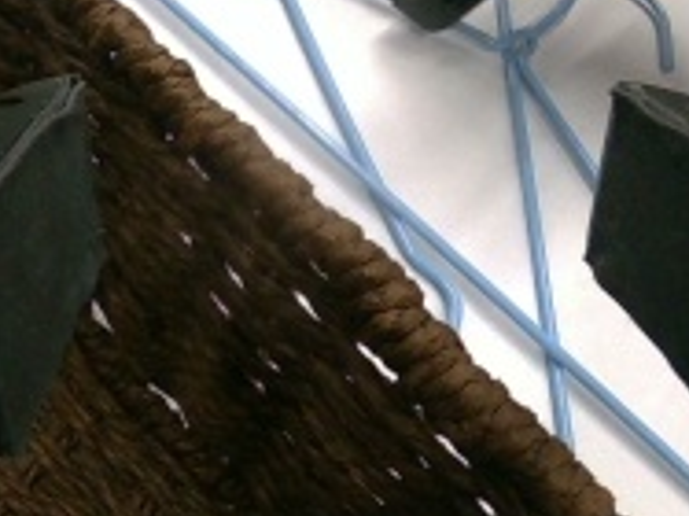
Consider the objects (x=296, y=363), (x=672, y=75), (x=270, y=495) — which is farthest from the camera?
(x=672, y=75)

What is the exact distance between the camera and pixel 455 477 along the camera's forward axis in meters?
0.125

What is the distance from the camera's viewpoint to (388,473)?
13.9cm

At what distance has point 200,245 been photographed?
14.4 cm

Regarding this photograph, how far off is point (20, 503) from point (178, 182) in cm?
10.6

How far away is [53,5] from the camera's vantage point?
0.132 meters

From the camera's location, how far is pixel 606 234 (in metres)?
0.113

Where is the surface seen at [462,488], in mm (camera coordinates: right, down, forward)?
(18, 35, 125)

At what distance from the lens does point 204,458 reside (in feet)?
0.681

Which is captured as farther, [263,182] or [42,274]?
[263,182]

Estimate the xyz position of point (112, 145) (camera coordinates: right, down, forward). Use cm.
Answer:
(-4.4, -2.1, 14.8)

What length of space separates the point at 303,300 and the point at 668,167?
0.190 ft

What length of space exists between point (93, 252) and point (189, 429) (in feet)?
0.362

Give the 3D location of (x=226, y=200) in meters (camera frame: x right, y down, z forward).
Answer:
(-0.019, -0.009, 0.128)

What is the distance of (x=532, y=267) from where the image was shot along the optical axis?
28.4cm

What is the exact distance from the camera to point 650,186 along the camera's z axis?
10.2 centimetres

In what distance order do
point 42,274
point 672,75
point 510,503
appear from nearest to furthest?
point 42,274 → point 510,503 → point 672,75

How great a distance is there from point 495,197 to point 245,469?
0.483ft

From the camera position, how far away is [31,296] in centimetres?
8.8

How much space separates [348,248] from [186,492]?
11.8 centimetres

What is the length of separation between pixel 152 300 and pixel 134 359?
0.131 feet

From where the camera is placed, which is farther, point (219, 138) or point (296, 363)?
point (296, 363)

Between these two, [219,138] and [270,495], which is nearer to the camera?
[219,138]
